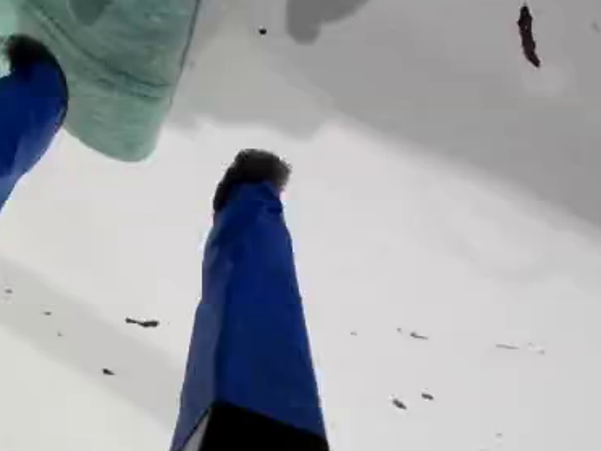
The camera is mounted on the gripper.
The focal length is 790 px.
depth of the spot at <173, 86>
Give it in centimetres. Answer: That's 19.0cm.
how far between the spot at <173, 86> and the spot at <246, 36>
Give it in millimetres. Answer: Somewhere around 24mm.
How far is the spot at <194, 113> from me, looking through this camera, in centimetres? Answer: 19.5cm, roughly.
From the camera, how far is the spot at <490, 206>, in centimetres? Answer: Its depth is about 18.0cm.
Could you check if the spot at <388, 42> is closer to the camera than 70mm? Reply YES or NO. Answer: NO.
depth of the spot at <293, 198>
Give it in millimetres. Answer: It's roughly 199mm from the lens.
